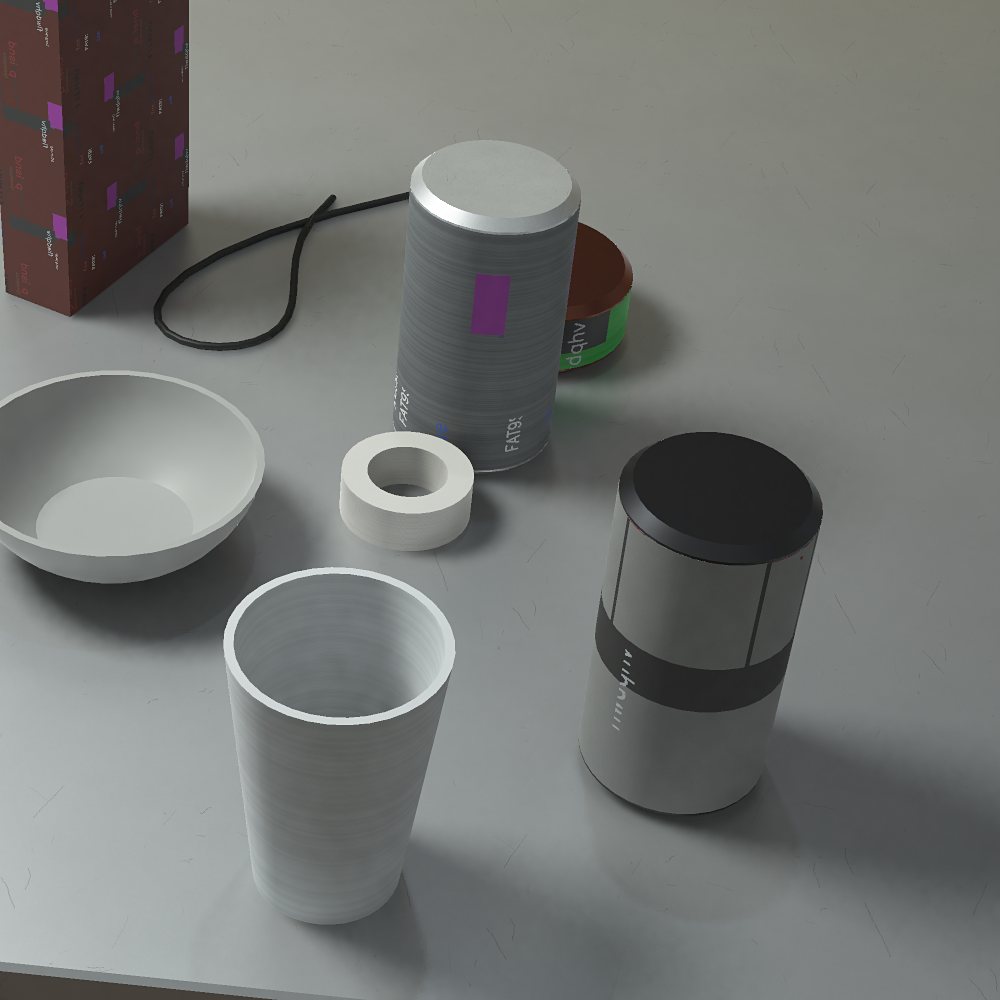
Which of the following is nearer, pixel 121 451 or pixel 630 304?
pixel 121 451

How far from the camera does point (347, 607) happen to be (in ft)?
2.23

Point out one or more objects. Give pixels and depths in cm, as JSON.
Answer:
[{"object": "cup", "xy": [334, 769], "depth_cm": 63.7}]

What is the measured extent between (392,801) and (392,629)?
56 mm

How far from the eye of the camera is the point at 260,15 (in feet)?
3.88

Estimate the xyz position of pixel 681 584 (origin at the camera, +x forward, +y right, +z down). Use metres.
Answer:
(0.676, 0.057, 0.026)

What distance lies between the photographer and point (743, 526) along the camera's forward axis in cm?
67.6

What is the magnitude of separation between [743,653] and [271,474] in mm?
252

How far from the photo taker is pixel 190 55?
113.9 cm

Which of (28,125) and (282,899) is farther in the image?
(28,125)

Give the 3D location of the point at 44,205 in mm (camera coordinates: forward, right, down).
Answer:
(912, -192, -124)

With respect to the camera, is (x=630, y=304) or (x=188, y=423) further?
(x=630, y=304)

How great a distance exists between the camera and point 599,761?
74.3cm

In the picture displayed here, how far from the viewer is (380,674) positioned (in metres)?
0.69

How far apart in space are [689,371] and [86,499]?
27.5 cm

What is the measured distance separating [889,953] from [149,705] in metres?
0.27

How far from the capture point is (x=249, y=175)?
1.05 metres

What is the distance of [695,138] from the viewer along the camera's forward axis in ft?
3.67
